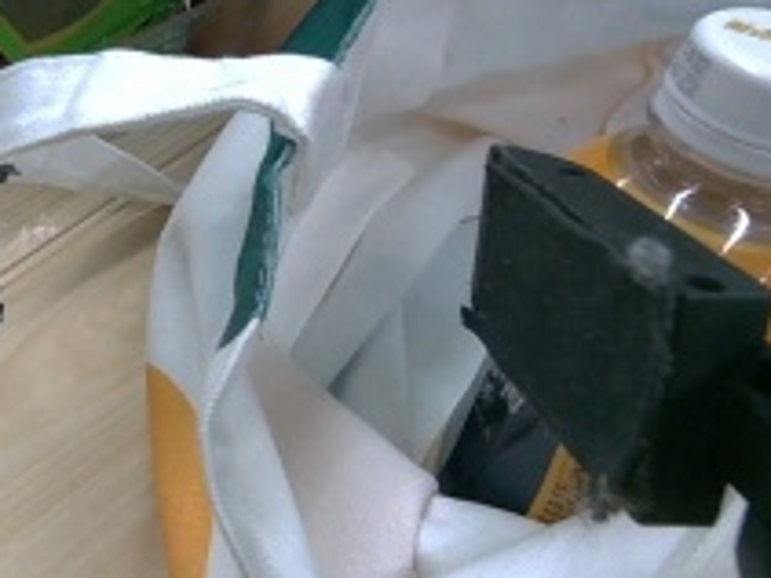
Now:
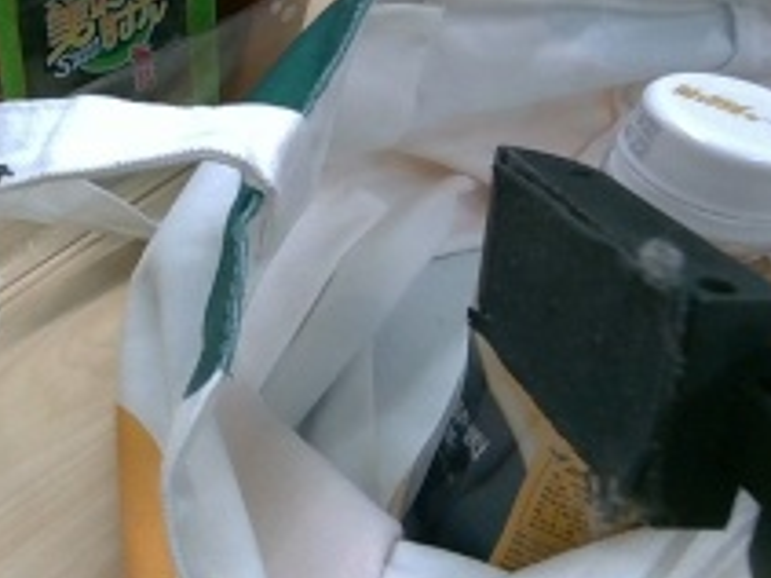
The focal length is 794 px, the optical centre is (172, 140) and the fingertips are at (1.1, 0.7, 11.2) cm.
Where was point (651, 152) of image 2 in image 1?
[701, 88]
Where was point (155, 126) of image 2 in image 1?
[184, 78]
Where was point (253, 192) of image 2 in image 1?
[285, 141]
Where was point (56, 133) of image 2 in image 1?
[83, 88]
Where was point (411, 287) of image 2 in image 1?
[440, 249]
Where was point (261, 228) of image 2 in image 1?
[293, 178]
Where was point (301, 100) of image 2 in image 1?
[331, 49]
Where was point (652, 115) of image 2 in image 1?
[702, 50]
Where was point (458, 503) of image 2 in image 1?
[495, 457]
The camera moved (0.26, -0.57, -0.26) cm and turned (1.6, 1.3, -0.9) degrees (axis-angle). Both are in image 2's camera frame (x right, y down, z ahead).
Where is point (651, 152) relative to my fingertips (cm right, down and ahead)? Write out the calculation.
Same point in image 1: (701, 88)
Lens distortion: small
With the camera's turn undone = (701, 88) rotated by (-1.6, -1.3, 0.9) degrees = (675, 119)
Parallax in y = 119 - 152 = -33 px
Pixels from centre = 119 - 140 = -21 px
Depth = (focal length * move down - pixels from centre * move ahead) / parallax = (794 * (-0.57) - (-21) * (-0.26)) / (-33) = (-452.58 - 5.46) / (-33) = -458.04 / (-33) = 13.9 cm
Right of the camera = (x - centre x) * depth / focal length = (651 - 172) * 13.9 / 794 = 8.4 cm
Down from the camera = (y - centre y) * depth / focal length = (152 - 140) * 13.9 / 794 = 0.2 cm
Offset = (right, down, depth) - fingertips = (8.4, 0.2, 13.9) - (1.1, 0.7, 11.2) = (7.3, -0.5, 2.7) cm
Between the fingers? no
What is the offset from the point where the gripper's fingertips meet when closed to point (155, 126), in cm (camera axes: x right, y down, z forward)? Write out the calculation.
Same point in image 1: (184, 78)
Lens distortion: small
With the camera's turn undone = (184, 78) rotated by (-1.6, -1.3, 0.9) degrees = (167, 100)
Parallax in y = 100 - 126 = -26 px
Pixels from centre = 100 - 140 = -40 px
Depth = (focal length * move down - pixels from centre * move ahead) / parallax = (794 * (-0.57) - (-40) * (-0.26)) / (-26) = (-452.58 - 10.4) / (-26) = -462.98 / (-26) = 17.8 cm
Right of the camera = (x - centre x) * depth / focal length = (155 - 172) * 17.8 / 794 = -0.4 cm
Down from the camera = (y - centre y) * depth / focal length = (126 - 140) * 17.8 / 794 = -0.3 cm
Offset = (right, down, depth) - fingertips = (-0.4, -0.3, 17.8) - (1.1, 0.7, 11.2) = (-1.5, -1.0, 6.6) cm
Between the fingers? no
